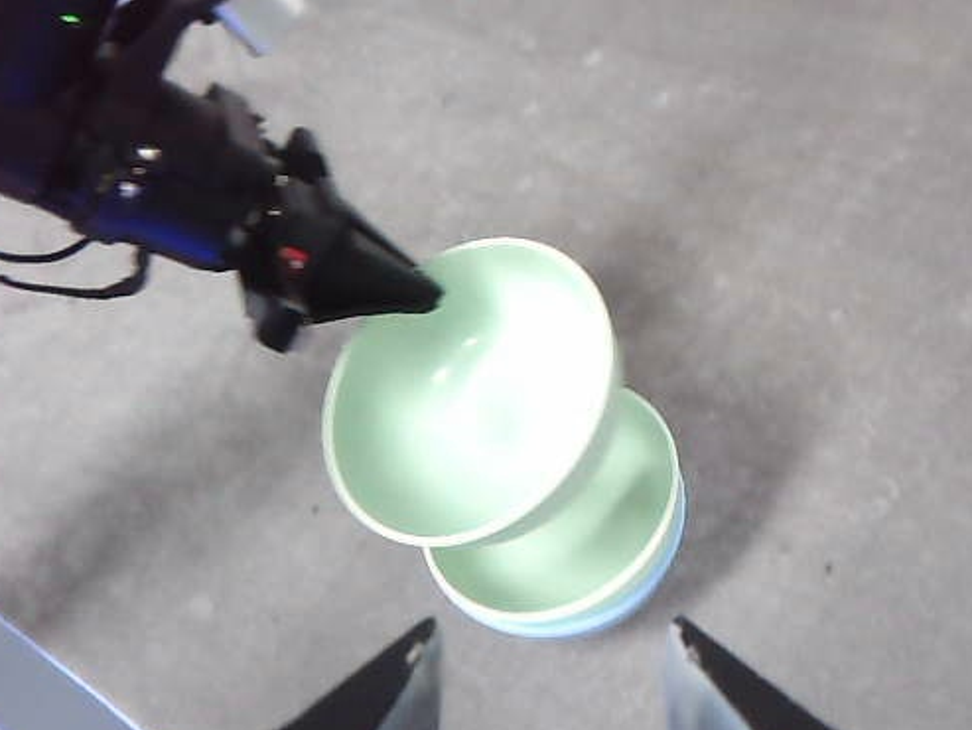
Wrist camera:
Q: My fingers vs the top green bowl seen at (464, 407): how far apart, left to right? Use a full sentence.
A: Measured sideways from the fingers, the position of the top green bowl is 1.7 inches to the left.
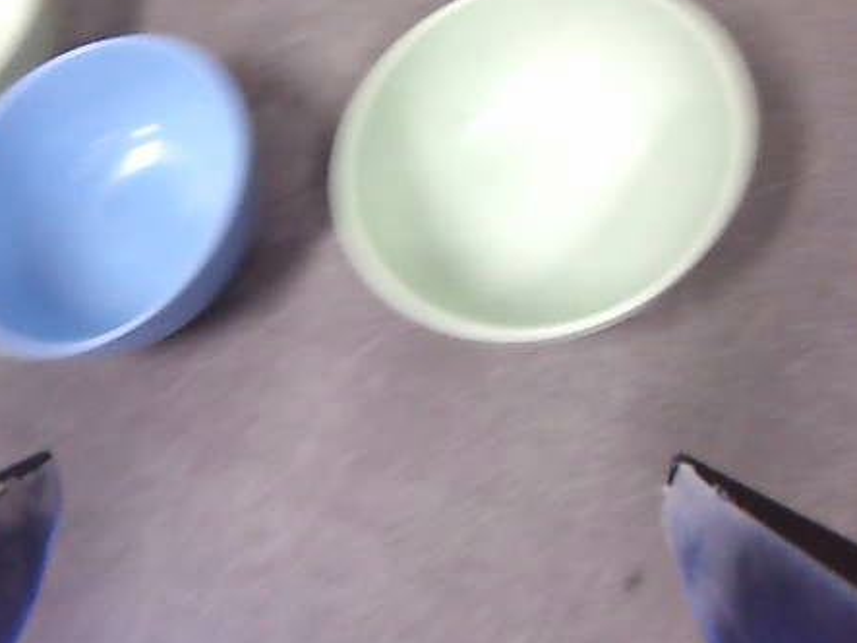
Q: My fingers vs the blue bowl seen at (91, 212): how far apart, left to right? Use a full sentence.
A: Measured sideways from the fingers, the position of the blue bowl seen at (91, 212) is 5.0 inches to the left.
